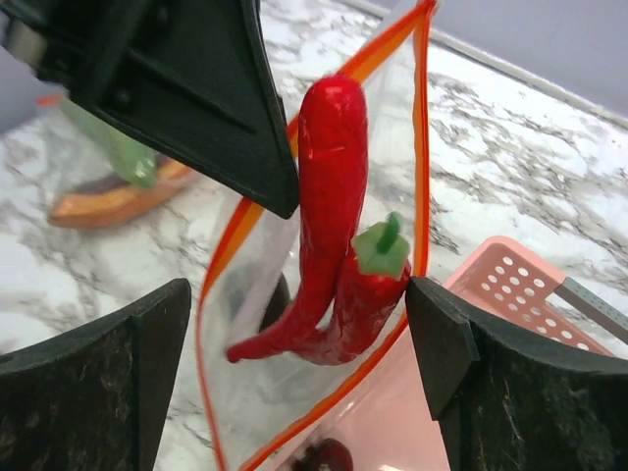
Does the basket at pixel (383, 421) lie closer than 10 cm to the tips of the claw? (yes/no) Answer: no
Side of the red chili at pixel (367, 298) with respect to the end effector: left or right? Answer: right
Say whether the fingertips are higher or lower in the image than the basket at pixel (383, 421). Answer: higher
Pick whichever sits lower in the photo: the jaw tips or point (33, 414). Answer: point (33, 414)
